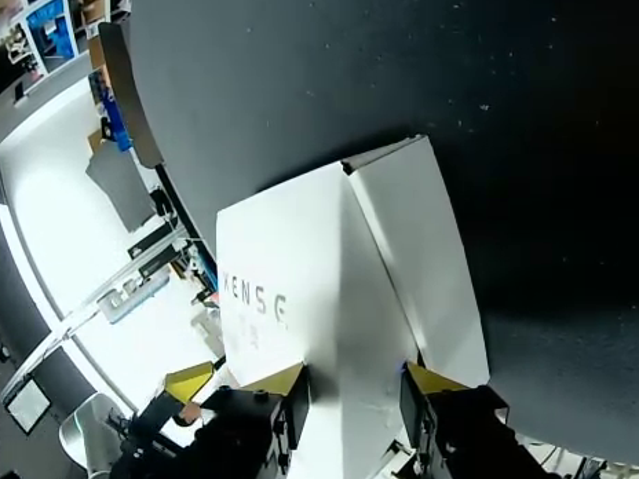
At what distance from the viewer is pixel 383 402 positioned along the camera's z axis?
99mm

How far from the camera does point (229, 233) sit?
188mm

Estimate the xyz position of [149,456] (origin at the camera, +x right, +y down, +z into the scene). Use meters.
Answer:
(-0.141, 0.160, 0.149)

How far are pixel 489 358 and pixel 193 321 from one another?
348.1 cm

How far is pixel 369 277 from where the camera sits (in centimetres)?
9.3

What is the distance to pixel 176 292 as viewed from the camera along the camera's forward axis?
9.890 ft

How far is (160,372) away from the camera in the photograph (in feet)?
9.252

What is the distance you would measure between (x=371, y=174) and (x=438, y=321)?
6.2 cm

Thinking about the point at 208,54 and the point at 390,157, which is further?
the point at 208,54

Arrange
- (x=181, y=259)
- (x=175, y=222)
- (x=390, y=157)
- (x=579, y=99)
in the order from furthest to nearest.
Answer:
1. (x=181, y=259)
2. (x=175, y=222)
3. (x=390, y=157)
4. (x=579, y=99)

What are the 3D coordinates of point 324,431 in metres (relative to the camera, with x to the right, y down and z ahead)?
(0.000, 0.077, 0.099)

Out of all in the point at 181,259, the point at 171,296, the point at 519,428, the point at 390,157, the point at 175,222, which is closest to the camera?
the point at 390,157

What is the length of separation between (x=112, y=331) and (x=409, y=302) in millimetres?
3565

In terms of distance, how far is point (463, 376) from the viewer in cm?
11.7

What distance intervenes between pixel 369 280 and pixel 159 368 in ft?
11.987

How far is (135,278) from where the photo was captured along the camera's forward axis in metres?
2.404

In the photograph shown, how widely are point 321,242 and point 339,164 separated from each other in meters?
0.026

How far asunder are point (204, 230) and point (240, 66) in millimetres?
523

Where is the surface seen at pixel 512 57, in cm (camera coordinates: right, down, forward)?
(5.3, -5.5, 5.8)

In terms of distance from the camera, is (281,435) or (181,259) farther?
(181,259)

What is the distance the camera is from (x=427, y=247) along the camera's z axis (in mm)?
101

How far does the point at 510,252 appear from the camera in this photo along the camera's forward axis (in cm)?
9.2
